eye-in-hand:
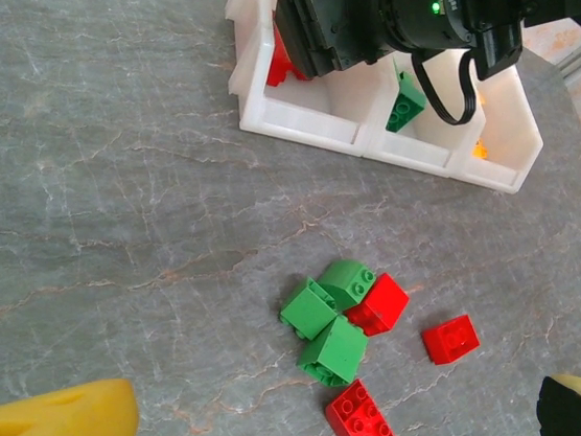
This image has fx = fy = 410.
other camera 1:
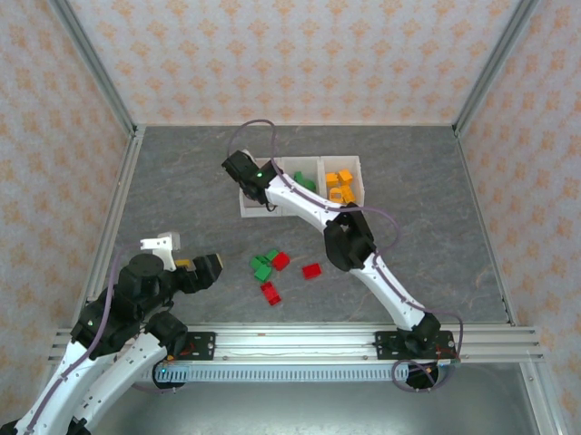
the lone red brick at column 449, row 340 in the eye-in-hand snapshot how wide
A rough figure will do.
Just about 3 cm.

